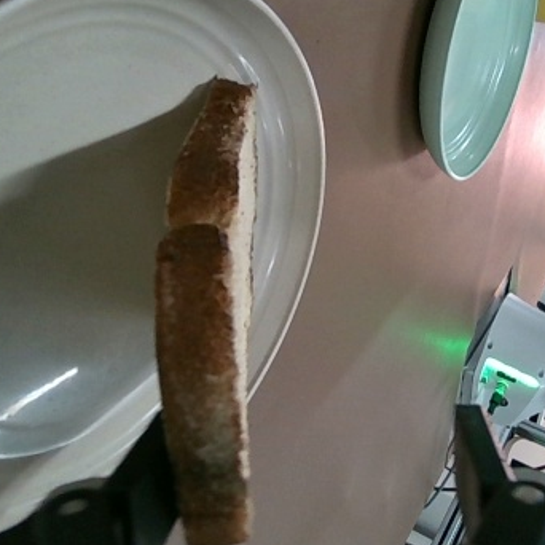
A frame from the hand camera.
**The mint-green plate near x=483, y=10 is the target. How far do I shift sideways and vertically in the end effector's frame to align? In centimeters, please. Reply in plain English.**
The alignment correction needed for the mint-green plate near x=483, y=10 in the end effector's frame is 10.2 cm right and 18.0 cm up.

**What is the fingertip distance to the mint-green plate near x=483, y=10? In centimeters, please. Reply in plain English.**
The distance separating the mint-green plate from the fingertips is 38.8 cm.

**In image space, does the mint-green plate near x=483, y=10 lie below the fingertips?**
No.

